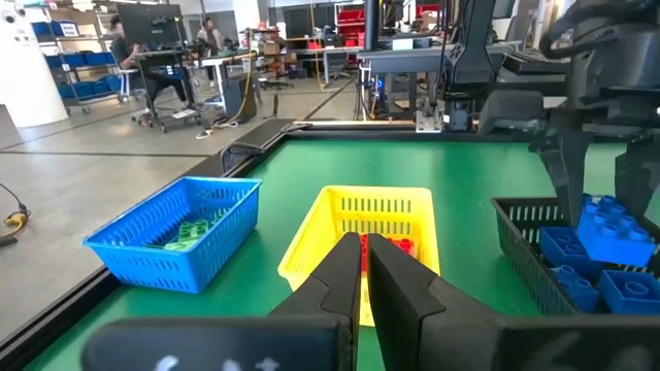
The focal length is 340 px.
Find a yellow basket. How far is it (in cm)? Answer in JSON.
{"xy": [386, 210], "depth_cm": 36.4}
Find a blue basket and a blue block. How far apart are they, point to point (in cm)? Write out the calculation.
Blue basket: at (177, 271), depth ≈ 29.7 cm
Blue block: at (615, 240), depth ≈ 23.6 cm
Offset in the image plane ≈ 34.2 cm
Depth offset = 29.7 - 23.6 = 6.1 cm
Distance = sqrt(offset in the image plane^2 + depth offset^2) = sqrt(34.2^2 + 6.1^2) = 34.7 cm
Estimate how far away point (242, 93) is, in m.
4.03
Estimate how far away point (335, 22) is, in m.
5.04
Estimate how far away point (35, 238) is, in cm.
205.6
